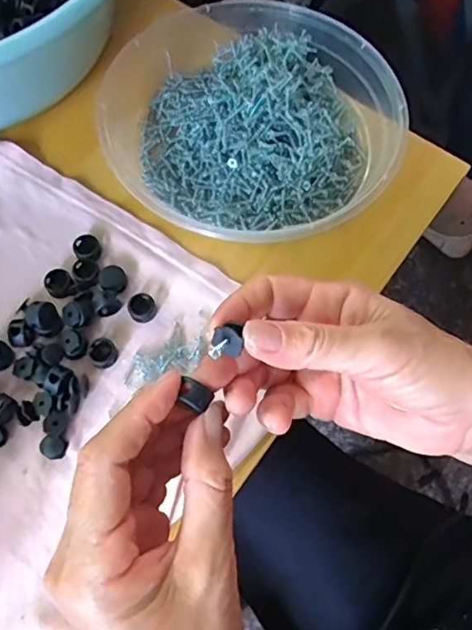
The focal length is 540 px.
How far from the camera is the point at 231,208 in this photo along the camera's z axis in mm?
368

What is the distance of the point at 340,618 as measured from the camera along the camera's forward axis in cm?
39.5

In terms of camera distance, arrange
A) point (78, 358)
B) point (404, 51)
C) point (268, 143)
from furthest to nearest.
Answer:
1. point (404, 51)
2. point (268, 143)
3. point (78, 358)

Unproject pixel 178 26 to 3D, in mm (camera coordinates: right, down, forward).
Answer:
(-43, -215, 411)

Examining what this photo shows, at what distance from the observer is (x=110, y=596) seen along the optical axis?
7.03 inches

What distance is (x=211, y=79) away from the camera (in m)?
0.404

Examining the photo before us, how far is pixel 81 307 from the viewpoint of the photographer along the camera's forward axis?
1.082ft

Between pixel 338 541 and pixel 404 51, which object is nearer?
pixel 338 541

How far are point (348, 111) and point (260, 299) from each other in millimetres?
231

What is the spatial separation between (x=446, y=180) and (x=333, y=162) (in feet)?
0.311

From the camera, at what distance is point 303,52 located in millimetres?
415

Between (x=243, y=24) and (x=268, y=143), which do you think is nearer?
(x=268, y=143)

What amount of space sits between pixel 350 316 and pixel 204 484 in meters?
0.100

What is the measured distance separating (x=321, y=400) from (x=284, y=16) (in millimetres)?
306

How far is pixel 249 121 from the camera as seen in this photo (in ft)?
1.220

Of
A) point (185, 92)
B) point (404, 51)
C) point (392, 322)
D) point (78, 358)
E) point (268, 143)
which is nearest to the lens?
point (392, 322)

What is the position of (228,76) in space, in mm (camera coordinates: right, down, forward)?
(-5, -171, 396)

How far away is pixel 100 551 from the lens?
0.597 ft

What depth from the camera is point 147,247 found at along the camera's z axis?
0.363m

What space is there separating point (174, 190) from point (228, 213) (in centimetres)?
4.2

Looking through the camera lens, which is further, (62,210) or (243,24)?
(243,24)

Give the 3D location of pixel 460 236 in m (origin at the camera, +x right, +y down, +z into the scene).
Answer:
(0.383, -0.133, 0.925)

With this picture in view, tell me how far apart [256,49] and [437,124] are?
2.693 ft
